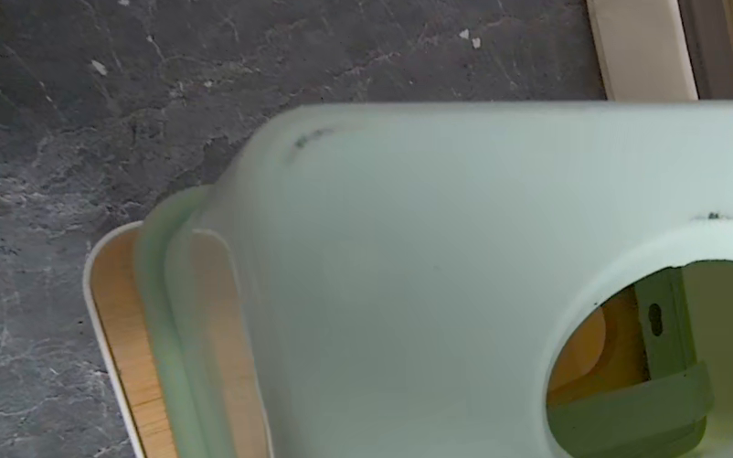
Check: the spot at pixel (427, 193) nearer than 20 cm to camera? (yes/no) yes
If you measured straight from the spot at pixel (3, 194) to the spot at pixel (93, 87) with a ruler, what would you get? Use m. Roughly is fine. About 0.05 m.
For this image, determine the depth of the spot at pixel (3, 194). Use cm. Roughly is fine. About 26 cm from the camera.
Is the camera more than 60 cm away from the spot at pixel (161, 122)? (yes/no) no
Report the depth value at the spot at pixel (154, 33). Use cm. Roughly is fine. Somewhere near 29 cm.
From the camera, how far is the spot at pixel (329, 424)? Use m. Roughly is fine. Roughly 0.09 m from the viewpoint.
